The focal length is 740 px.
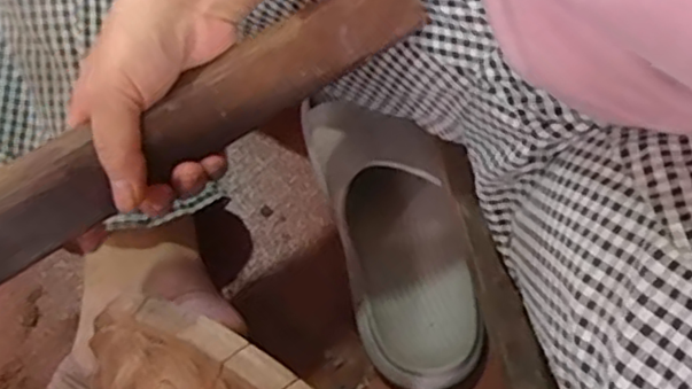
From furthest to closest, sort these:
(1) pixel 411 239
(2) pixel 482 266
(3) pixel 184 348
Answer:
(1) pixel 411 239 → (2) pixel 482 266 → (3) pixel 184 348

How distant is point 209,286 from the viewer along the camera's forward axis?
484 mm

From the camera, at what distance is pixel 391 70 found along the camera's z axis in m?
0.432

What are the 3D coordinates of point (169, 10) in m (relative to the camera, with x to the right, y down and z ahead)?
(-0.081, -0.084, 0.342)

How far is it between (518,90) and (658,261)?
139mm

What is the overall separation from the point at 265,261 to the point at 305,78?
20.2 centimetres

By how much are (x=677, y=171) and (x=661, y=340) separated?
0.074 m

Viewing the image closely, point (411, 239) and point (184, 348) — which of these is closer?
point (184, 348)

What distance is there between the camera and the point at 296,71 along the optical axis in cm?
37.4

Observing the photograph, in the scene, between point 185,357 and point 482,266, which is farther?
point 482,266

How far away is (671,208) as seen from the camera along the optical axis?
0.262 metres

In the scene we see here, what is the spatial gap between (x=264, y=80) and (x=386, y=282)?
0.198 metres

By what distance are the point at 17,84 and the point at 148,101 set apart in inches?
9.13

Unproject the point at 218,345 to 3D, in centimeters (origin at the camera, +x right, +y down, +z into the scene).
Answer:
(-5.3, 6.2, 30.1)

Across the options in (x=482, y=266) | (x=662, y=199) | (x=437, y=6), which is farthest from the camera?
(x=482, y=266)

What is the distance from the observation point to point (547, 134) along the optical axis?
35.2cm

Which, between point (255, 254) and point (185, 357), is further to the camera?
point (255, 254)

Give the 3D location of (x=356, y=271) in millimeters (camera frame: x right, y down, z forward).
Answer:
(7, 53, 509)

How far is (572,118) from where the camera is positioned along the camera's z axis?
1.135 ft

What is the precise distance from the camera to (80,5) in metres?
0.476

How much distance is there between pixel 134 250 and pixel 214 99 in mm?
159

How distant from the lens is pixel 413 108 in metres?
0.454

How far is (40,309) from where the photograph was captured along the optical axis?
1.706 feet
